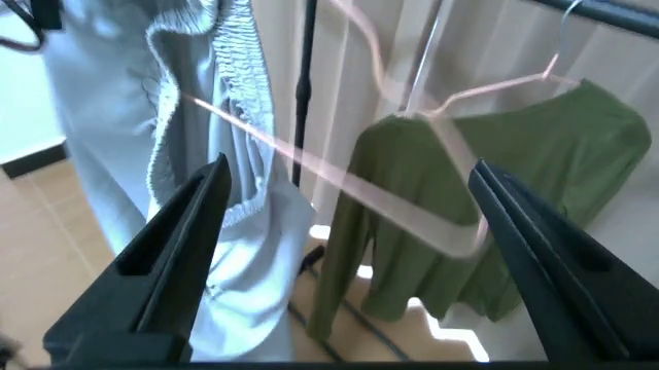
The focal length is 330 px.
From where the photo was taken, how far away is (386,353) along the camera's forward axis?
3.542 feet

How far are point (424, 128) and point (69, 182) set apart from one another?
1691mm

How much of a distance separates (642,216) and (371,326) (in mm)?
797

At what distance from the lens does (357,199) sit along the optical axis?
566 millimetres

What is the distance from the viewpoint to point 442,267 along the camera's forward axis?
0.654m

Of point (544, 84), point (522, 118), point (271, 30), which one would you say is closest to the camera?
point (522, 118)

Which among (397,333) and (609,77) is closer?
(609,77)

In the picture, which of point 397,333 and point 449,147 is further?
point 397,333

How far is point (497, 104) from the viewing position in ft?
2.214

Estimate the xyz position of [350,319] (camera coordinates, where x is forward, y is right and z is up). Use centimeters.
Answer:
(114.0, 8.7, -45.6)

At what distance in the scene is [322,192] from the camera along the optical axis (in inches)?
44.46

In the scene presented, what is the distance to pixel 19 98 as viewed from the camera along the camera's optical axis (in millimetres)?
1459

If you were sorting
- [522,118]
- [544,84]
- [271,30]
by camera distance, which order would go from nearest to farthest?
[522,118] < [544,84] < [271,30]

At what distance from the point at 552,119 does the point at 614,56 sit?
0.217m

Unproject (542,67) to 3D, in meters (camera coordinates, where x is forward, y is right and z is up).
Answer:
(0.585, 0.386, 0.212)

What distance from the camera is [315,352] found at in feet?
3.498

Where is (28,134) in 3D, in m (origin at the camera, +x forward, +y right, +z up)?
(1.547, -1.390, 0.245)

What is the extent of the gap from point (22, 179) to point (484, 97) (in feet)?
6.260

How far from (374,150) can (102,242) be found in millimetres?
1319

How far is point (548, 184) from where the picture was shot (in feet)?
1.546

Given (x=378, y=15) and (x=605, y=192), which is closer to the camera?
(x=605, y=192)

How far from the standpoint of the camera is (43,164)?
5.189ft

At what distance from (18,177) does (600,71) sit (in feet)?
6.905
